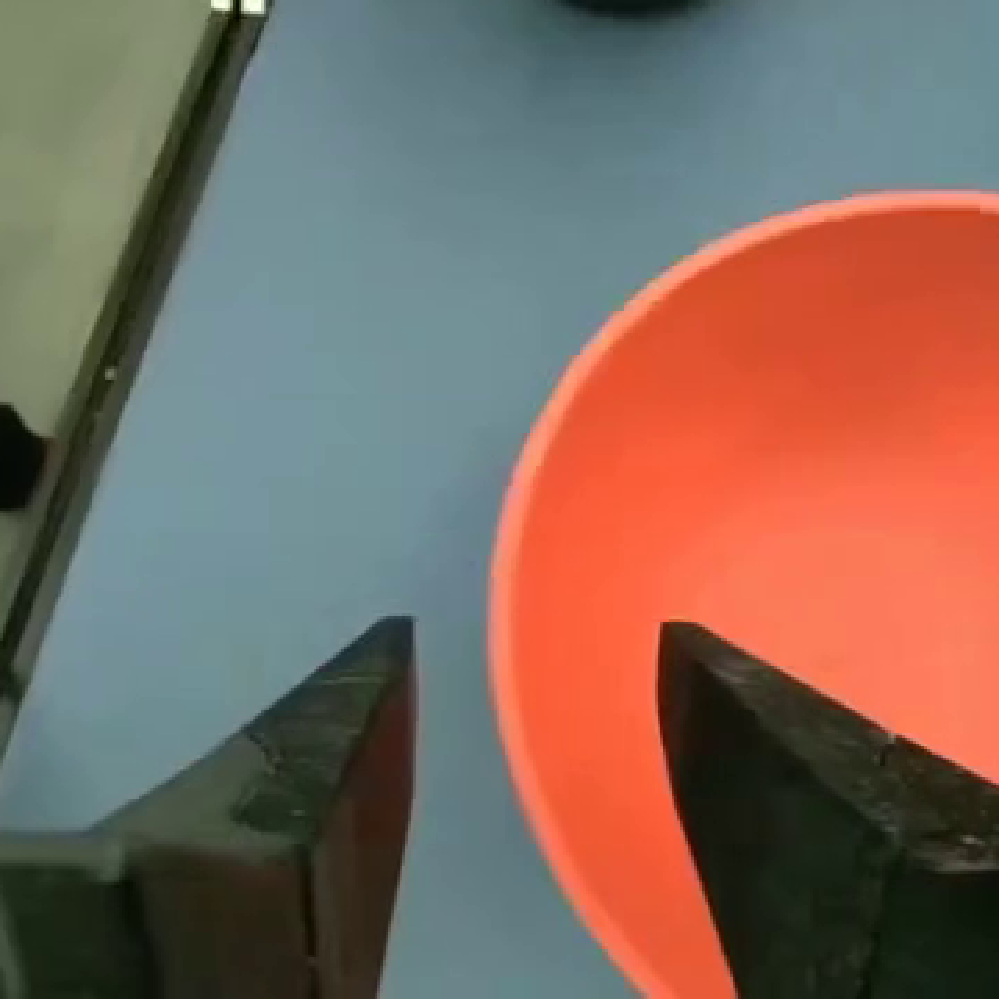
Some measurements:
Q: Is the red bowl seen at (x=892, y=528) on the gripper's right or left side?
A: Right
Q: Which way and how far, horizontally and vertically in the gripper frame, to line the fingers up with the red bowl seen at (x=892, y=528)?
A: 9.4 cm to the right; 2.4 cm down
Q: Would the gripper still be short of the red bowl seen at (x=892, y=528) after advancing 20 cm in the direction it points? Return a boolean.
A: False
